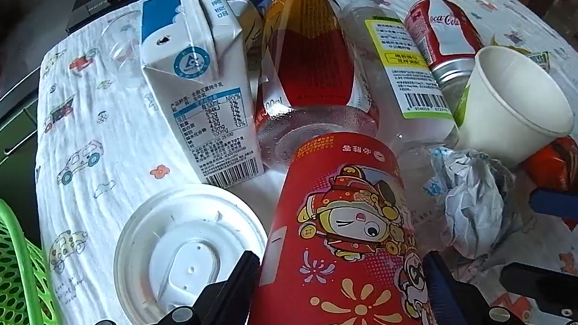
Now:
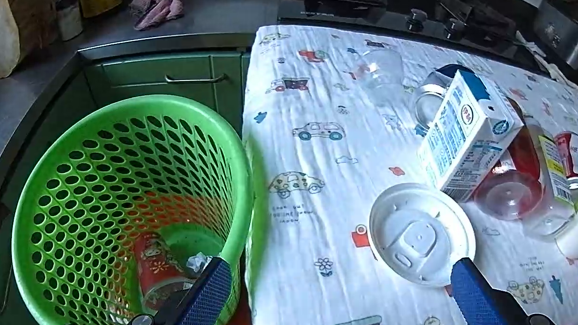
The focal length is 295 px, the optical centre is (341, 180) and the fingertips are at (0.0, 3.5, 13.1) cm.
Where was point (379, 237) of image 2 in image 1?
[144, 288]
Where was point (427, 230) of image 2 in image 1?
[199, 254]
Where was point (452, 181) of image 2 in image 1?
[204, 168]
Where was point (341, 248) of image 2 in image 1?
[117, 315]
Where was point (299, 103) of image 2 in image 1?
[63, 136]
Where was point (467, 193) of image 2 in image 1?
[251, 165]
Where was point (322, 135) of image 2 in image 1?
[81, 167]
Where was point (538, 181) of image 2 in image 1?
[349, 106]
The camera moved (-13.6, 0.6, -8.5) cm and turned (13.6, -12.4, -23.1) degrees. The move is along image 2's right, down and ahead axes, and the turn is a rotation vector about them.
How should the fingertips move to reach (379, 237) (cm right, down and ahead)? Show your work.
In image 1: (144, 288)
Lens distortion: too large to triangulate
Estimated depth ≈ 22.9 cm
Right of the camera ≈ 3.0 cm
Down from the camera ≈ 4.6 cm
Offset = (right, down, depth) - fingertips = (3.0, 4.6, 22.9) - (0.0, 3.5, 13.1) = (3.0, 1.1, 9.8) cm
Would the fingertips close on that exact spot? no
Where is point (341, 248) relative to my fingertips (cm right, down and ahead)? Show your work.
In image 1: (117, 315)
Lens distortion: too large to triangulate
Estimated depth ≈ 22.4 cm
Right of the camera = (x - centre x) · depth / focal length = (341 - 341) · 22.4 / 295 = 0.0 cm
Down from the camera = (y - centre y) · depth / focal length = (248 - 180) · 22.4 / 295 = 5.2 cm
Offset = (right, down, depth) - fingertips = (0.0, 5.2, 22.4) - (0.0, 3.5, 13.1) = (0.0, 1.7, 9.3) cm
Would the fingertips close on that exact spot? no
